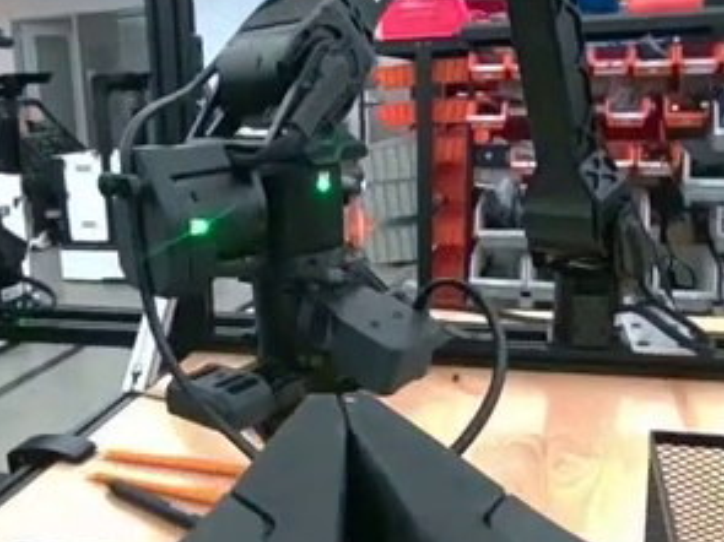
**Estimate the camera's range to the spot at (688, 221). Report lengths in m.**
2.227 meters.

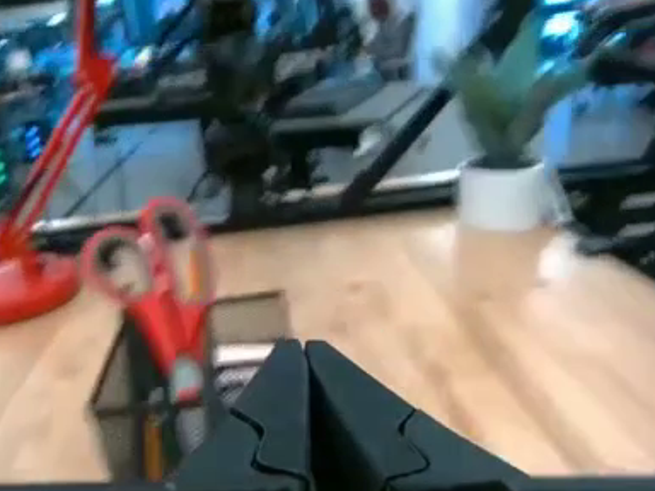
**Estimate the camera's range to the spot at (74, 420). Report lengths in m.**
0.381 meters.

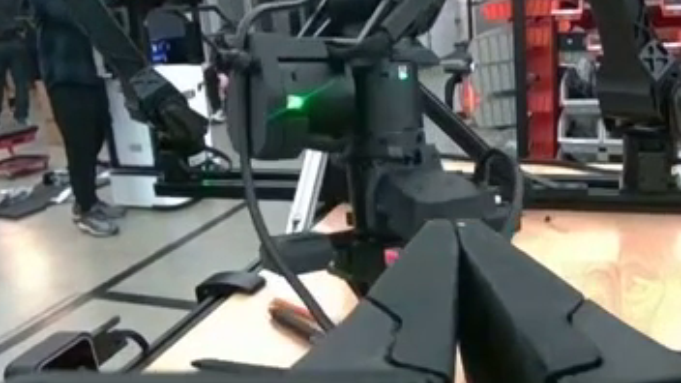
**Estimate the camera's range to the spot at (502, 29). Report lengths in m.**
2.476 meters.

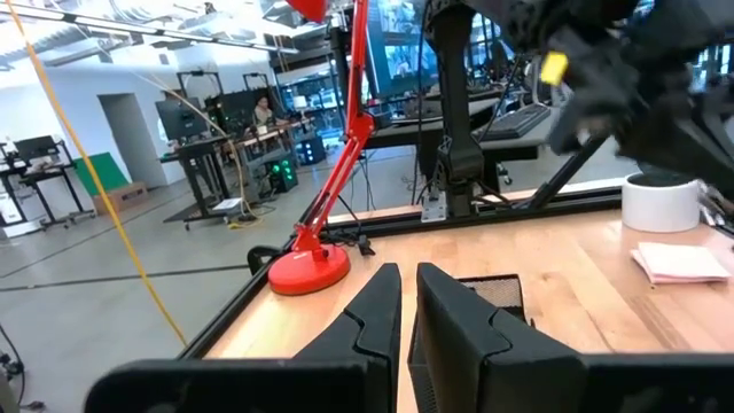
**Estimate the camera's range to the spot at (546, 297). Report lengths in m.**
0.462 meters.

